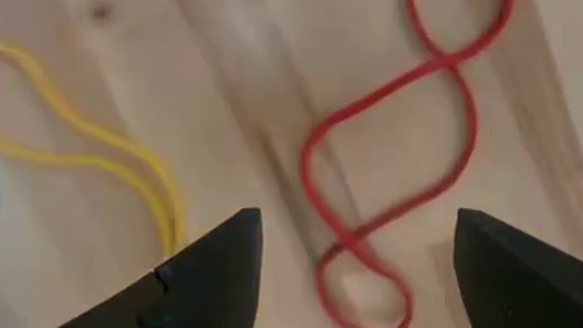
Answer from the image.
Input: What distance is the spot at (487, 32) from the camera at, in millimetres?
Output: 146 millimetres
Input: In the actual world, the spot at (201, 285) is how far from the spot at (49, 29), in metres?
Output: 0.122 metres
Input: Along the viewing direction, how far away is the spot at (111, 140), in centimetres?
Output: 16.7 centimetres
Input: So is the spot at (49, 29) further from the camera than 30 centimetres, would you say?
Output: no
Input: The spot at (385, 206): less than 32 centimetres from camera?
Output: yes
